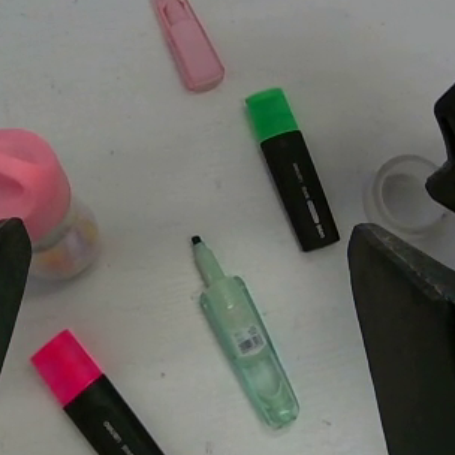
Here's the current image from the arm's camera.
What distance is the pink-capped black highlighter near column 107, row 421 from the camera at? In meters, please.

It's roughly 0.304 meters from the lens.

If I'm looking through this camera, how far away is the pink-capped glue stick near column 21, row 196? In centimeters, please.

22.9 centimeters or so.

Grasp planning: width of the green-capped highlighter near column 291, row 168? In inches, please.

Probably around 1.1 inches.

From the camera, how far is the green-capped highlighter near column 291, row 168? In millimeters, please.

359 millimeters or so.

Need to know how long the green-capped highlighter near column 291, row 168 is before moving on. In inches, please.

About 4.1 inches.

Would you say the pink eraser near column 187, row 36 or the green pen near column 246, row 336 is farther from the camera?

Farther: the pink eraser

